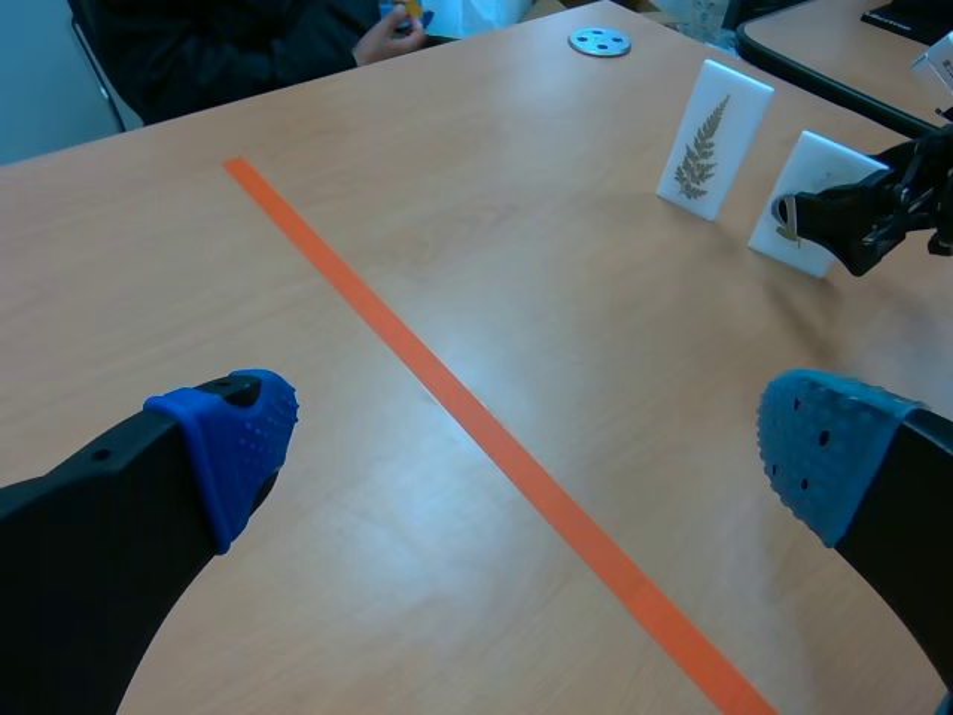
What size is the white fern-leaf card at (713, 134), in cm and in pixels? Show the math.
Real span ≈ 11.1 cm
Opposite edges: (682, 206), (741, 73)
Span in pixels = sqrt((741 - 682)^2 + (206 - 73)^2) = 145 px
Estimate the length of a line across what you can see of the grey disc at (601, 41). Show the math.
Real span ≈ 7.5 cm
Opposite edges: (569, 41), (630, 41)
Span in pixels = 630 - 569 = 61 px
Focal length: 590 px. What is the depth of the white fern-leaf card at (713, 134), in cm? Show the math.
Distance from the camera = focal length * real span / span in pixels = 590 * 11.1 / 145 = 45.2 cm
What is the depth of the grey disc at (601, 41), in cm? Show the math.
Distance from the camera = focal length * real span / span in pixels = 590 * 7.5 / 61 = 72.5 cm
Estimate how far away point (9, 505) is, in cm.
5.9
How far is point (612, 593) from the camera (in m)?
0.294
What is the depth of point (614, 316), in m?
0.416
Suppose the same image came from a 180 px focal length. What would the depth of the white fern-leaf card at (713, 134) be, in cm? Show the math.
Distance from the camera = focal length * real span / span in pixels = 180 * 11.1 / 145 = 13.8 cm
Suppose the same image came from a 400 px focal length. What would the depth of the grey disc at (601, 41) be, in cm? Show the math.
Distance from the camera = focal length * real span / span in pixels = 400 * 7.5 / 61 = 49.2 cm
